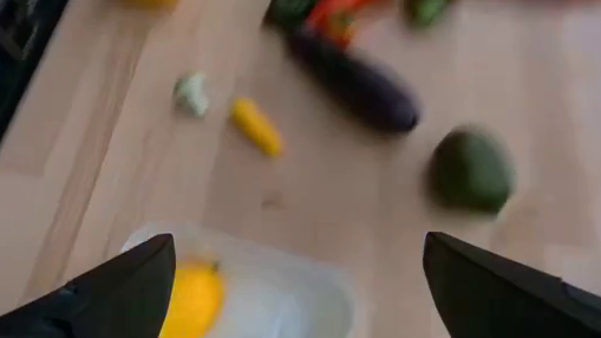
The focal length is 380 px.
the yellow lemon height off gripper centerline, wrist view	95 millimetres down
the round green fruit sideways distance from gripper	152 millimetres right
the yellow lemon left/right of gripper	left
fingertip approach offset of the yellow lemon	99 millimetres
